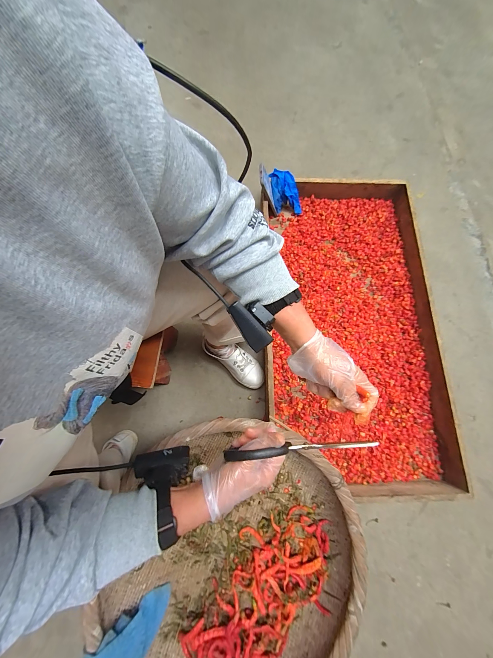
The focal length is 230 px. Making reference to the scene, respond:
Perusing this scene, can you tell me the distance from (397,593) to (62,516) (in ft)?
2.773

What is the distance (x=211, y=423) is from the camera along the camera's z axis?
0.479 m

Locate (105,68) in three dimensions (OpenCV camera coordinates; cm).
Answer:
(-7.8, -14.5, 12.6)

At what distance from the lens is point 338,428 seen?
64.7 cm

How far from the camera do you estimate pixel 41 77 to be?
104mm

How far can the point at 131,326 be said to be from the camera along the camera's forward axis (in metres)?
0.233

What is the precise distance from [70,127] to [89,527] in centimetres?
33.7

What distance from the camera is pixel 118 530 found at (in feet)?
0.789

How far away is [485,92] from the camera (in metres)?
0.962

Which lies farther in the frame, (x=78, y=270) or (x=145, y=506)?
(x=145, y=506)

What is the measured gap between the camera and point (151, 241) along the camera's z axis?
201mm

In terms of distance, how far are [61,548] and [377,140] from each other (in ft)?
4.702

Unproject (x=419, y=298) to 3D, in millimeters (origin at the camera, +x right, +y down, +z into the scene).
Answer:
(540, -95, 707)

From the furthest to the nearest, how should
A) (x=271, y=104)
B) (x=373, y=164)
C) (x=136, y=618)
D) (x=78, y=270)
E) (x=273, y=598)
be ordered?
(x=271, y=104) > (x=373, y=164) > (x=273, y=598) > (x=136, y=618) > (x=78, y=270)

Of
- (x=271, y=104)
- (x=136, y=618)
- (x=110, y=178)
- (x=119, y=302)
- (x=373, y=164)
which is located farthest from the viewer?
(x=271, y=104)

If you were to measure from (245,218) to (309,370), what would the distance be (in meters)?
0.202

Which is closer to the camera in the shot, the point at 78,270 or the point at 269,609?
the point at 78,270

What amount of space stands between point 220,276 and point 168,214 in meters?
0.103

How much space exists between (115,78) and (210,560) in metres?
0.754

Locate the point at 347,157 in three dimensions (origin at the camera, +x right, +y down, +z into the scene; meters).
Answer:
(0.412, -0.699, 0.927)

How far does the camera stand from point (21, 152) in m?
0.110

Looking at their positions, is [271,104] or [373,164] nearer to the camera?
[373,164]

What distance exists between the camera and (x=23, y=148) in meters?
0.109
